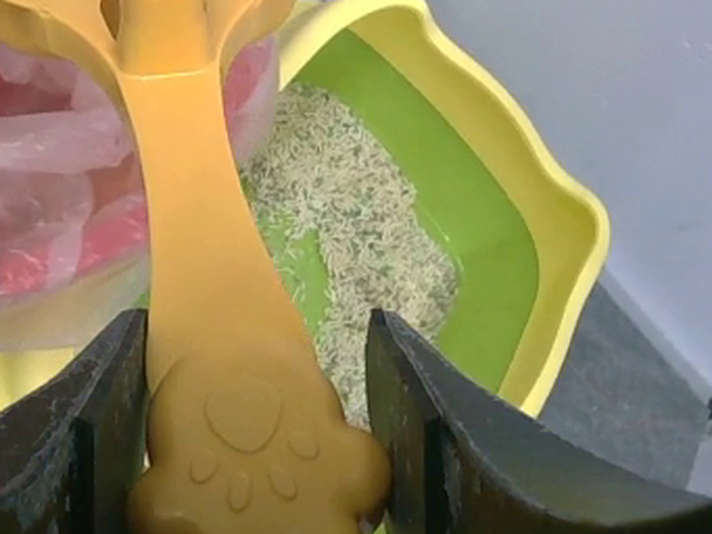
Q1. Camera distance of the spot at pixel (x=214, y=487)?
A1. 11.5 centimetres

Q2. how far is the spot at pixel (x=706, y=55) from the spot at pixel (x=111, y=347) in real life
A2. 57.6 centimetres

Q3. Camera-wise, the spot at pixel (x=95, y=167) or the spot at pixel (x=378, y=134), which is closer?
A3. the spot at pixel (x=95, y=167)

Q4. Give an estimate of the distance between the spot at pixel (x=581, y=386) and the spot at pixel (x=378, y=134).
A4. 28.6 centimetres

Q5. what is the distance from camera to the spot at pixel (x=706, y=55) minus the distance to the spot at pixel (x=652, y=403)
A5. -16.4 centimetres

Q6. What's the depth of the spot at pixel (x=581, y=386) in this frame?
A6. 71.2 centimetres

